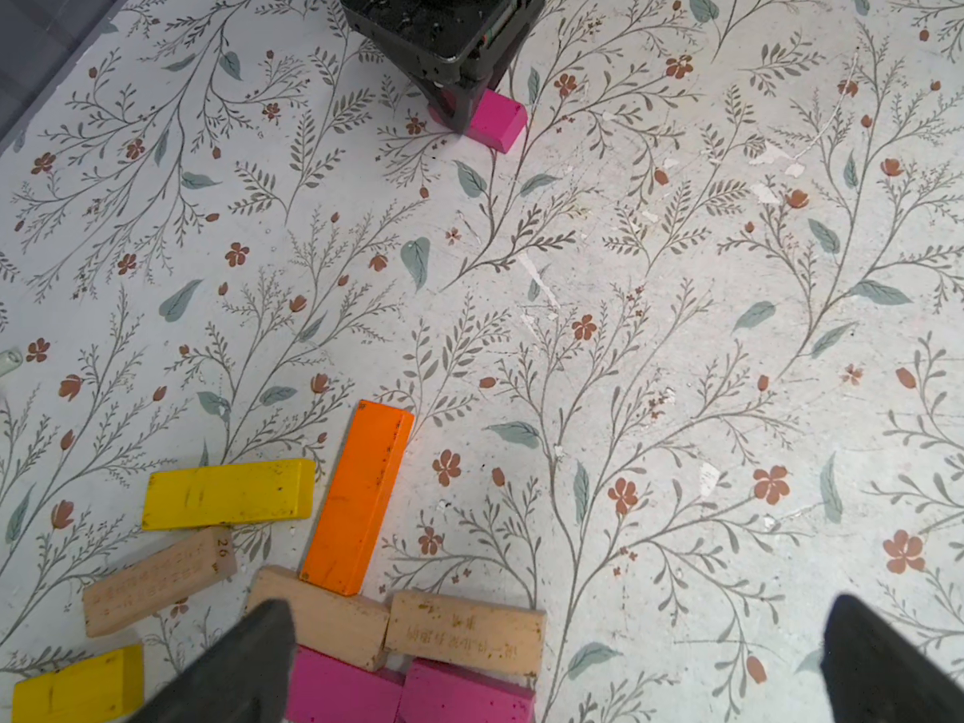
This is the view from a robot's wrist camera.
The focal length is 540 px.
**Question:** Assess: is the orange block near 359,499 too wide for a finger spread of 5 cm?
**Answer:** No

**Question:** If the robot picked up the tan block near 327,617 and carried it over to the orange block near 359,499, would it move up or down in the image?
**Answer:** Up

**Question:** The camera is staying still. Which way should the tan block near 327,617 move so it's centred from side to side in the photo?
**Answer:** Right

